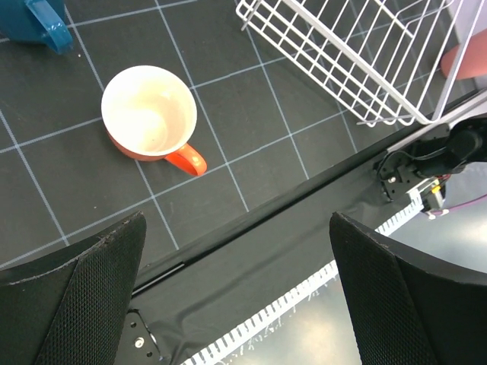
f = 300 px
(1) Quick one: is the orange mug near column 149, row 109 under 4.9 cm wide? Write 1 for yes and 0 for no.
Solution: 0
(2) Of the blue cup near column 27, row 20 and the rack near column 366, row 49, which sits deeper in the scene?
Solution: the rack
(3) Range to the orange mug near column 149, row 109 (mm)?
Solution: 351 mm
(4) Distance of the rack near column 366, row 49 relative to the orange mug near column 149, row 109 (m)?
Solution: 0.377 m
